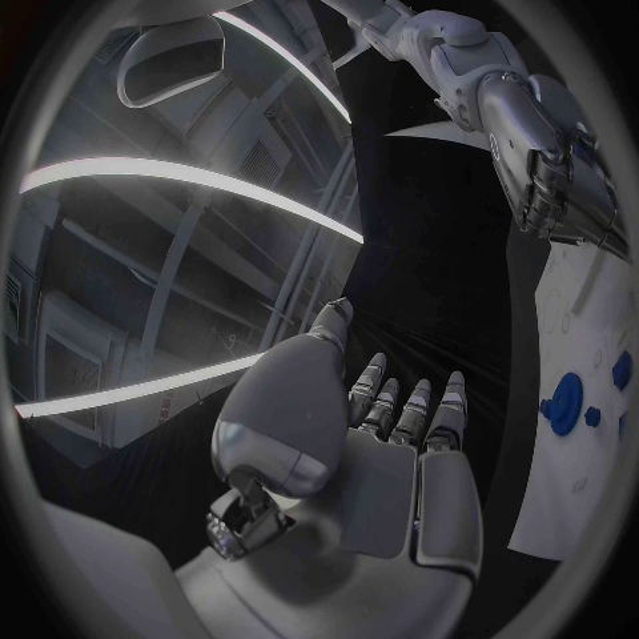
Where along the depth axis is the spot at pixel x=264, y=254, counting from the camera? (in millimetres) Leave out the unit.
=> 2457
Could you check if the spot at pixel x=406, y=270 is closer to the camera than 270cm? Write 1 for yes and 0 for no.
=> 1
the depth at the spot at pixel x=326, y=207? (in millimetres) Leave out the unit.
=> 2663
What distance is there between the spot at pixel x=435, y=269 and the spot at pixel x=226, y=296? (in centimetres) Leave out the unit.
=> 246.8
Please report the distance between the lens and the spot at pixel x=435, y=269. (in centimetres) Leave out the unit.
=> 121.5
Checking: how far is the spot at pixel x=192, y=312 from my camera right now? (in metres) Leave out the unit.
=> 2.012
